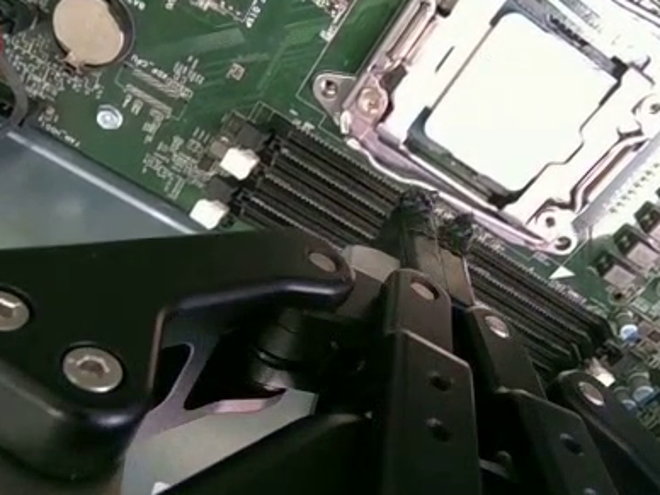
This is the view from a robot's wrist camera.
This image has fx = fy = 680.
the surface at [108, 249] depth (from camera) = 94 mm
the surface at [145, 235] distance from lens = 217 mm
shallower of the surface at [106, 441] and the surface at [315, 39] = the surface at [106, 441]
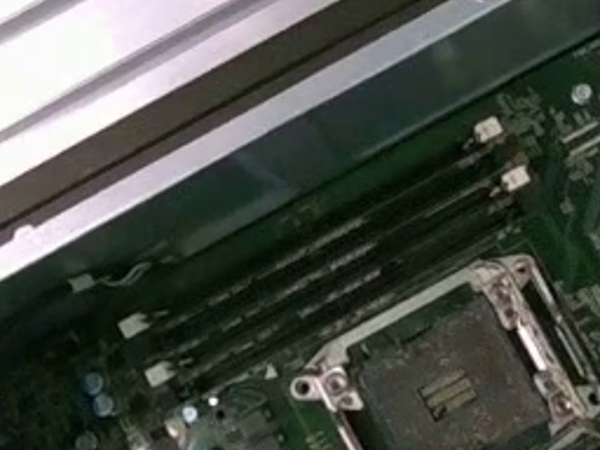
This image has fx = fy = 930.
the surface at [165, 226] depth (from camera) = 314 mm
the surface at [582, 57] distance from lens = 344 mm
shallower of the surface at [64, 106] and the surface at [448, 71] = the surface at [448, 71]
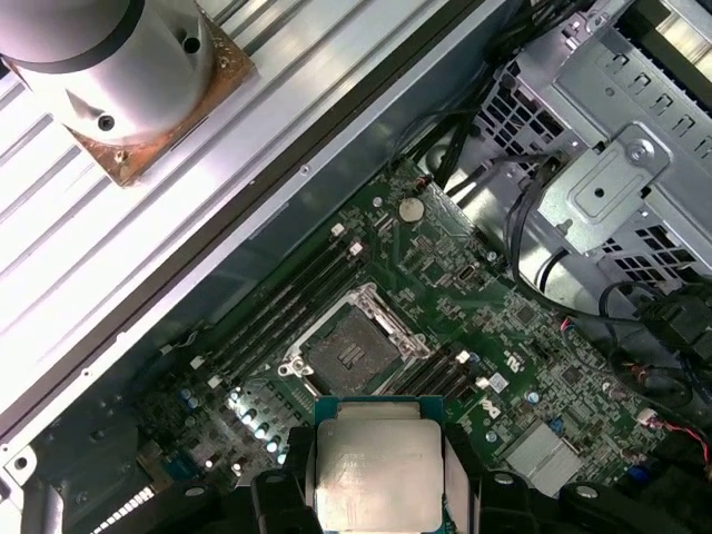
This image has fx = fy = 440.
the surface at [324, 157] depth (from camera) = 206 mm
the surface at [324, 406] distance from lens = 172 mm
